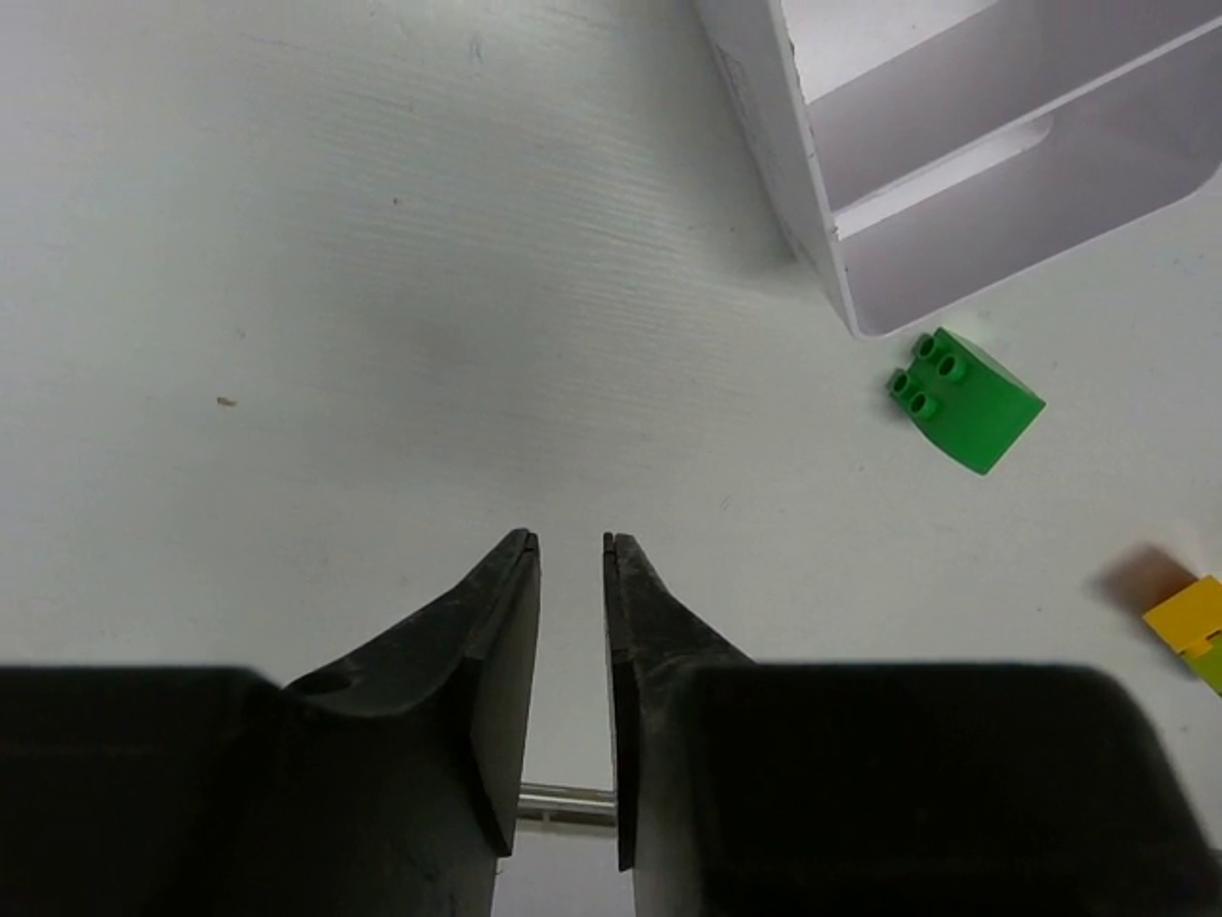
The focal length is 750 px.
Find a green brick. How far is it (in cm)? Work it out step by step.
Location: (957, 392)
Opposite edges: (914, 361), (1013, 443)
Apparent size = sqrt((1013 - 914)**2 + (443 - 361)**2) = 129 px
Real size ~ 4.8 cm
Distance from the camera = focal length * real size / apparent size = 750 * 4.8 / 129 = 27.9 cm
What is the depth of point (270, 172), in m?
0.24
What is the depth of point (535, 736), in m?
0.39
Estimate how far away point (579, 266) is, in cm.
25.9
